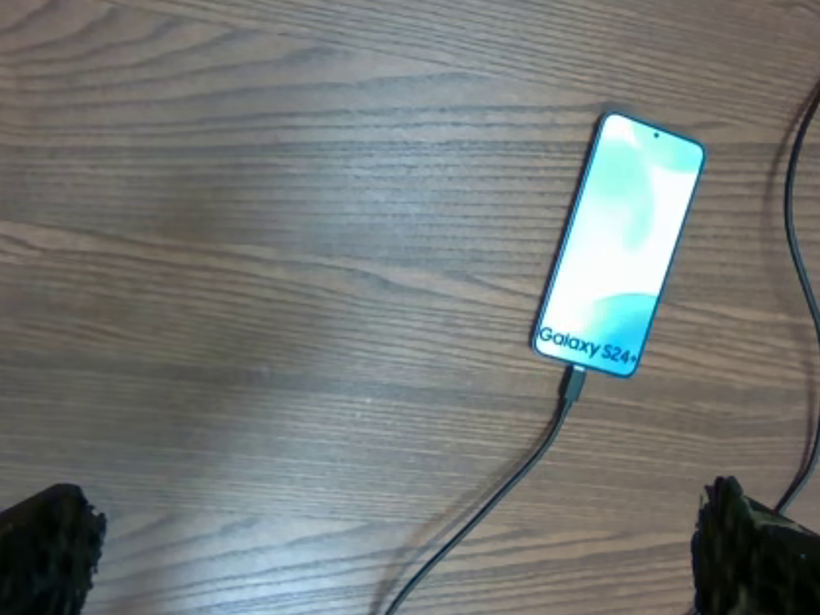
What is the longest measurement of the phone, in cm? A rough figure will do.
Answer:
~16 centimeters.
depth from camera for the phone
I need it in cm. A rough figure will do.
Answer:
~40 centimeters.
